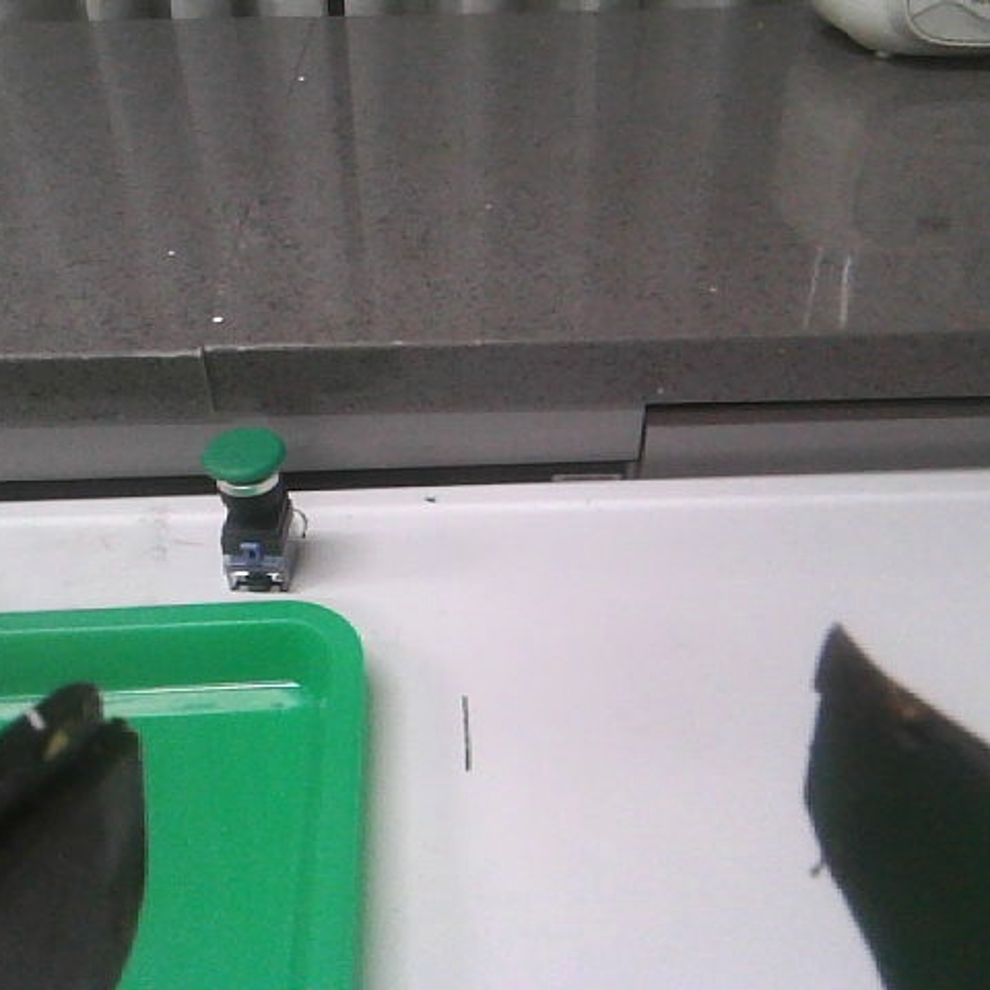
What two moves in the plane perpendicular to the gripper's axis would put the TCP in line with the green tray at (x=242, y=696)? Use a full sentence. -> The in-plane displacement from the gripper axis to the green tray at (x=242, y=696) amounts to 95 mm left and 179 mm down.
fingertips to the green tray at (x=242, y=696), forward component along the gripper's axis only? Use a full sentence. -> Moving straight along its axis, the tool tip reaches the level of the green tray at (x=242, y=696) after 286 mm.
